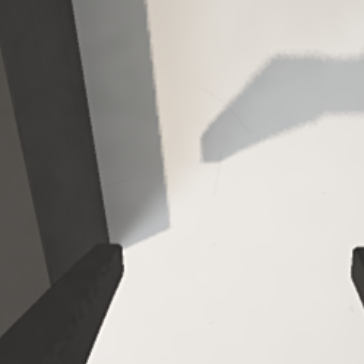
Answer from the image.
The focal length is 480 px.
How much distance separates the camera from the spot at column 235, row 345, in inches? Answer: Its depth is about 8.8 in.
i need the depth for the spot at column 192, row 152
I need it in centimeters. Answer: 19.3 cm, roughly.
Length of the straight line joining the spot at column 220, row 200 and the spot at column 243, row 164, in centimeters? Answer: I get 1.9 cm.
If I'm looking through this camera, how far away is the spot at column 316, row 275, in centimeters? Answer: About 20.7 cm.
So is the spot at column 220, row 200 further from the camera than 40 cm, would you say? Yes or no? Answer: no
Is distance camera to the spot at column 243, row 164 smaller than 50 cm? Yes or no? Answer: yes
